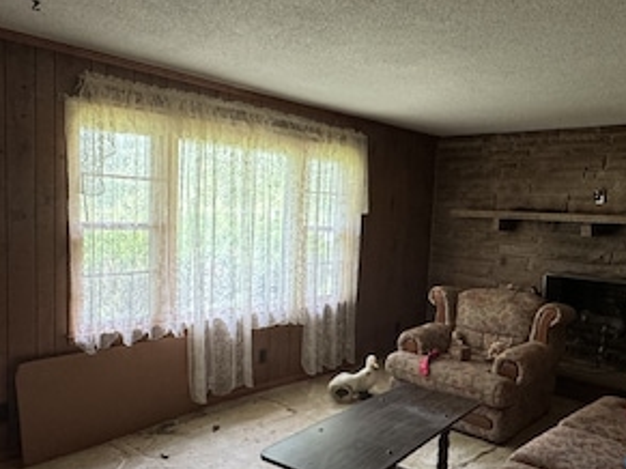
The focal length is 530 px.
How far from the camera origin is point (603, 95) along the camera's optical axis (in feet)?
11.1

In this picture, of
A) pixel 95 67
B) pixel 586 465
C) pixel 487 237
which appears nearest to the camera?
pixel 586 465

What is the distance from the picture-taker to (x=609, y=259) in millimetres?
4280

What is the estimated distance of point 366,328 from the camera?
16.2ft

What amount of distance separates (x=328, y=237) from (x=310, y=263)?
0.28 m

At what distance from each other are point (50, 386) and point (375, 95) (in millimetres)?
2770

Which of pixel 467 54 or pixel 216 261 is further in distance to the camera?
pixel 216 261

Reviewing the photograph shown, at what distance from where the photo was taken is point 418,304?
5.48 m

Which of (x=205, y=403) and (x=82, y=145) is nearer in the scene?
(x=82, y=145)

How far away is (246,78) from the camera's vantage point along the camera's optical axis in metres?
3.51

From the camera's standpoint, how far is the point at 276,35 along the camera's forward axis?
2.64 metres

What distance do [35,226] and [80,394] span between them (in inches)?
39.5

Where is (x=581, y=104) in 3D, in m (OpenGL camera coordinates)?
(1.89, 0.89, -3.66)

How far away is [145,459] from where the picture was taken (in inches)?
118

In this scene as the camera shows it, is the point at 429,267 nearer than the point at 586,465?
No

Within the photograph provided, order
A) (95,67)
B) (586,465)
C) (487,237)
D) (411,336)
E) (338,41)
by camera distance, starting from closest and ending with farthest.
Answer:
(586,465)
(338,41)
(95,67)
(411,336)
(487,237)

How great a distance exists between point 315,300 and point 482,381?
1.57m

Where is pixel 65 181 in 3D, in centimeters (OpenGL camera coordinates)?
(-138, 28, -310)

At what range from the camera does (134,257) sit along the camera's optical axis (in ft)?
10.8

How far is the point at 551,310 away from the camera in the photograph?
382cm

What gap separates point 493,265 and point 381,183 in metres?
1.35

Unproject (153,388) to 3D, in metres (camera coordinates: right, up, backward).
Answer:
(-1.03, -1.02, -3.45)

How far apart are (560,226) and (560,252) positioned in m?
0.23
